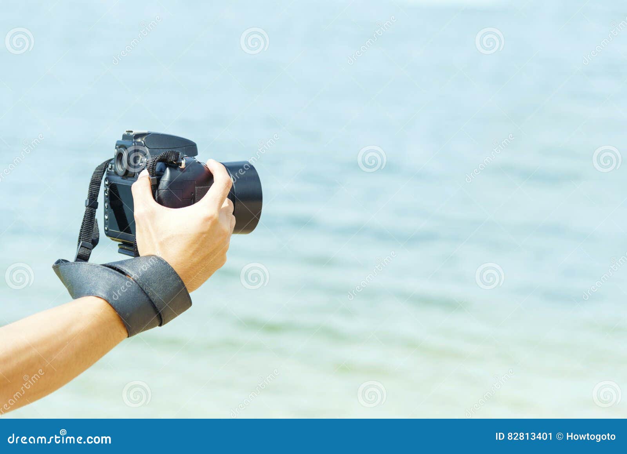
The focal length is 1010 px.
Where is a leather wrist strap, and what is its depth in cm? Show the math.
Position in the image: (130, 289)
Opposite edges: (53, 269), (191, 304)
Size in pixels = sqrt((191 - 53)**2 + (304 - 269)**2) = 142 px
Real size ~ 11.9 cm
Distance = focal length * real size / size in pixels = 1010 * 11.9 / 142 = 84.6 cm
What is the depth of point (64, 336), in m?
0.77
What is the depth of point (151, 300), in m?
0.84
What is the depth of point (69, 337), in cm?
77.2
